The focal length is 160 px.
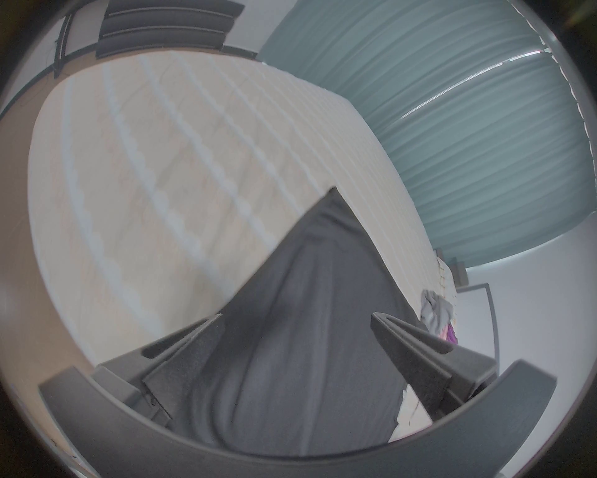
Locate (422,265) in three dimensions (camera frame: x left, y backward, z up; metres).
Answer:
(-0.619, -0.679, -0.133)

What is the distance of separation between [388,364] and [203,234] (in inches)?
17.15

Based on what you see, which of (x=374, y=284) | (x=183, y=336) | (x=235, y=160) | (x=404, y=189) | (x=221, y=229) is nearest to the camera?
(x=183, y=336)

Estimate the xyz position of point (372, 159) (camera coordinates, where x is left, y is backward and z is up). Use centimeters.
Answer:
(-33.0, -63.5, 35.4)

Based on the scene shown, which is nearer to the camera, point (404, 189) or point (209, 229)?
point (209, 229)

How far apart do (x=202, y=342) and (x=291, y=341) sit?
0.413 feet

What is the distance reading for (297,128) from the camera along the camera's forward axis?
0.32 m

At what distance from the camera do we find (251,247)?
0.18m

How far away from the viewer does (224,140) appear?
19.3 cm

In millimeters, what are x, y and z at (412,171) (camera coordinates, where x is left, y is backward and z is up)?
(-1024, -1194, 605)

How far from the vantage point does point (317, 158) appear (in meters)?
0.32

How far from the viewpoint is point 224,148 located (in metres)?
0.19

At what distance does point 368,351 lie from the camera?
246 mm

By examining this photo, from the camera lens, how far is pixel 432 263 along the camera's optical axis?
0.93 m

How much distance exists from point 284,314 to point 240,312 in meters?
0.05

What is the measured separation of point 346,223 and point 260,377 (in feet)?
0.91

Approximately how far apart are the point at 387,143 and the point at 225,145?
150.8 cm

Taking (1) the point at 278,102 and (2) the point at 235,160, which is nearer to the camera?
(2) the point at 235,160

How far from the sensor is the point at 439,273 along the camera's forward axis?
1065 millimetres

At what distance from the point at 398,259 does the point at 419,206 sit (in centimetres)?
127.9

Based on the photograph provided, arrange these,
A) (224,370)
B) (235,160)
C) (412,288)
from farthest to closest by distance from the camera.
1. (412,288)
2. (235,160)
3. (224,370)

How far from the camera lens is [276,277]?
183 millimetres

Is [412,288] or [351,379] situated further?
[412,288]
